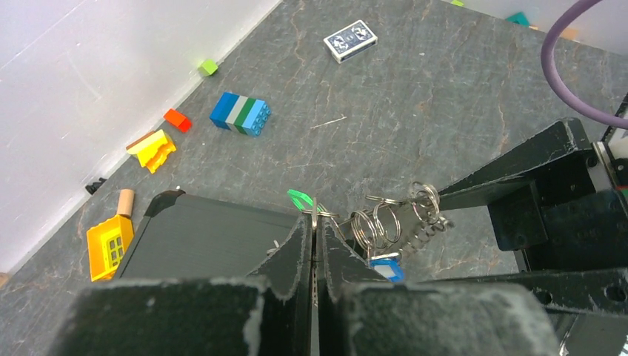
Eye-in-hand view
> Please report the distance between the lens and pixel (x=366, y=51).
Around 65.2 cm.
> Of pixel (x=595, y=86) and pixel (x=570, y=252), which is a longer way from the camera?
Pixel (x=595, y=86) is further away.
> What depth would a depth sensor at the camera report for pixel (x=228, y=38)?
Looks like 73.1 cm.
> What's the depth to pixel (x=109, y=204)?
Roughly 61.7 cm.
> What's the camera depth reading for pixel (x=550, y=285)?
I'd estimate 17.0 cm.
> For the log: distance between pixel (x=109, y=204) and pixel (x=228, y=38)?
Roughly 43.5 cm in a straight line.
> Tell me the distance between the camera and pixel (x=198, y=245).
I'd say 43.4 cm.
